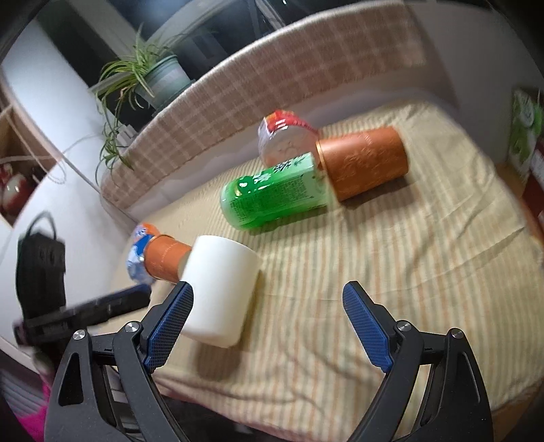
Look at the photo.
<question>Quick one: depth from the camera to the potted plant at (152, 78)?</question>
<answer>0.345 m</answer>
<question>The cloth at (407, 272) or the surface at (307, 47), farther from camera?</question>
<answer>The surface at (307, 47)</answer>
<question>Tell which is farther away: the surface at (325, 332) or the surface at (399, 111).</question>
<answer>The surface at (399, 111)</answer>
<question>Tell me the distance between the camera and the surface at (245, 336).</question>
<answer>0.184 m</answer>
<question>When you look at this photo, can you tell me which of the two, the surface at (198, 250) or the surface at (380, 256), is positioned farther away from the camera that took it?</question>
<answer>The surface at (198, 250)</answer>
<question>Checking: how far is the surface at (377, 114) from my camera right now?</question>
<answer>0.262 m</answer>
